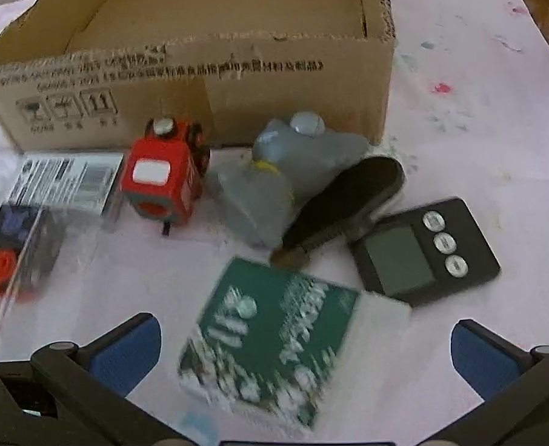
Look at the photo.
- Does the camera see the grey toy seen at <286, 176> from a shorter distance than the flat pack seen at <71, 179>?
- Yep
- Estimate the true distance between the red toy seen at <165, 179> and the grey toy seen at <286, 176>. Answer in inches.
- About 2.2 inches
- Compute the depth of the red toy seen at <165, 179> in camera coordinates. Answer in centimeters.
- About 20.1 centimeters
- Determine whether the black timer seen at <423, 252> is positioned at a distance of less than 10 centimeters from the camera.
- Nope
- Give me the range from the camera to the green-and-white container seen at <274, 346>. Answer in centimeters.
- About 15.8 centimeters
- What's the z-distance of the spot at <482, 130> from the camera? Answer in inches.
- About 10.5 inches
